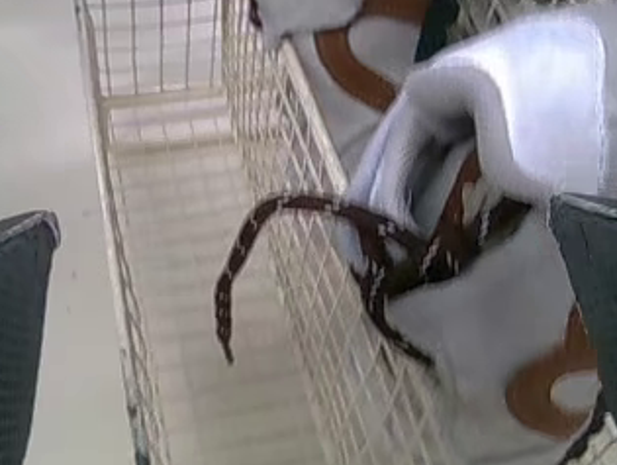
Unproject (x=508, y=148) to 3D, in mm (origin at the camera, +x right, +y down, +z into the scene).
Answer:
(32, -14, 126)

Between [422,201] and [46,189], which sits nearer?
[422,201]

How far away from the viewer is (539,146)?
126mm

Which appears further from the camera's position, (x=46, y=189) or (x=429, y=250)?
(x=46, y=189)

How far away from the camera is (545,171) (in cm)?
12.5

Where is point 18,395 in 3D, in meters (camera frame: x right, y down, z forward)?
(-0.032, 0.018, 0.084)

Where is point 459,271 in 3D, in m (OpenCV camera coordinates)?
(0.029, 0.007, 0.152)

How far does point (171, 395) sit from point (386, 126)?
19.5cm

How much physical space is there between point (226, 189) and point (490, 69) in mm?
271

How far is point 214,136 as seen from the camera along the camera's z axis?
410mm

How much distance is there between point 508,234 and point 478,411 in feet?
0.14

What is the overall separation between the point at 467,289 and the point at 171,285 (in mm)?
224

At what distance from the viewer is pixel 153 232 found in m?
0.37

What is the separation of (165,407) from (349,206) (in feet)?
0.60

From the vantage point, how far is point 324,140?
23.1cm

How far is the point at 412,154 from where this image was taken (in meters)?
0.16

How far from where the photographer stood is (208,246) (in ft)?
1.21

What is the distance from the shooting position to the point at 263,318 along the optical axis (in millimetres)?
351

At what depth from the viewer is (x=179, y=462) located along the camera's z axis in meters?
0.31

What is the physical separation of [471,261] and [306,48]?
0.353ft
